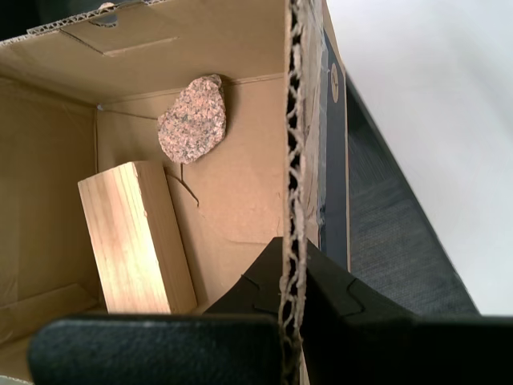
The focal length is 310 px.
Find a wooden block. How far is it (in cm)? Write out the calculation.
Position in the image: (134, 233)
Opposite edges: (94, 252), (178, 232)
Span in pixels = √((178 − 94)² + (252 − 232)²) = 86 px
True span ≈ 6.7 cm
Depth = focal length × true span / span in pixels = 310 × 6.7 / 86 = 24.2 cm
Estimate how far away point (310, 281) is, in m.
0.07
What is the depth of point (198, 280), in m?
0.25
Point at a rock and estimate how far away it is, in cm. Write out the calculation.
Position in the image: (193, 126)
Opposite edges: (163, 150), (223, 96)
Span in pixels = √((223 − 163)² + (150 − 96)²) = 81 px
True span ≈ 6.2 cm
Depth = focal length × true span / span in pixels = 310 × 6.2 / 81 = 23.7 cm
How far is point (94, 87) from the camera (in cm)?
23.1
